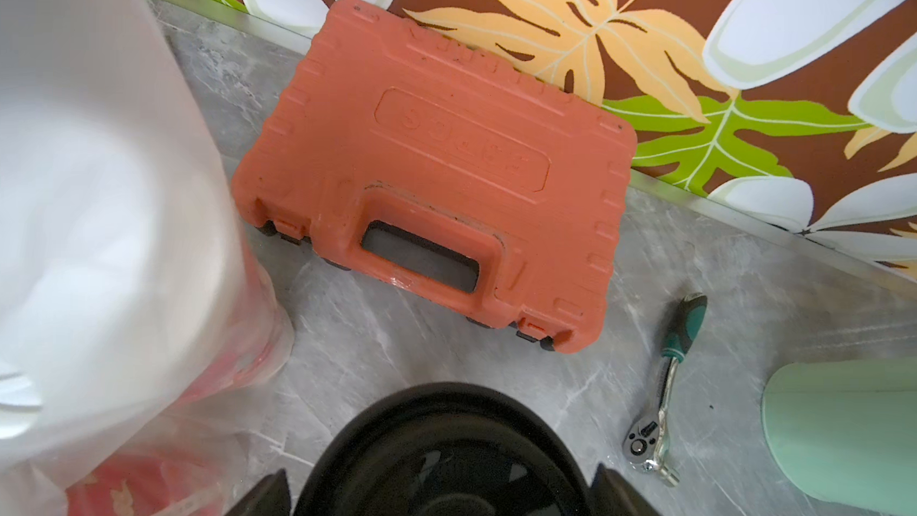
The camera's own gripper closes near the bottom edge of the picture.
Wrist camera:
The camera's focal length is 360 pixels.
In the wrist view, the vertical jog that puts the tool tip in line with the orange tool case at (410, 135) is 62 millimetres up.
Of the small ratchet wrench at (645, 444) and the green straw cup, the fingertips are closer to the small ratchet wrench.
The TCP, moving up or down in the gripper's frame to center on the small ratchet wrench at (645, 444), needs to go 132 millimetres down.
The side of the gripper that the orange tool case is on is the left.
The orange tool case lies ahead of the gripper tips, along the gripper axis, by 218 millimetres.
